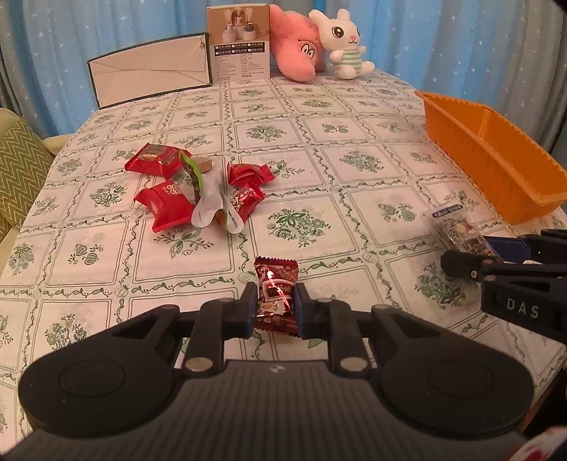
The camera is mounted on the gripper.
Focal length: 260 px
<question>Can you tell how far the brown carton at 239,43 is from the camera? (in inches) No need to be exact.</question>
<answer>It's roughly 18 inches from the lens.</answer>
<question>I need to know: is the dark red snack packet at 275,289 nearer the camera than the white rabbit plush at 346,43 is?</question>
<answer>yes</answer>
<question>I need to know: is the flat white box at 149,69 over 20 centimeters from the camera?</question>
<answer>yes</answer>
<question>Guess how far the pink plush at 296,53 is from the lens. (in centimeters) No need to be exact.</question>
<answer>Roughly 49 centimeters from the viewpoint.</answer>
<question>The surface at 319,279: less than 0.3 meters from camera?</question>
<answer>yes</answer>
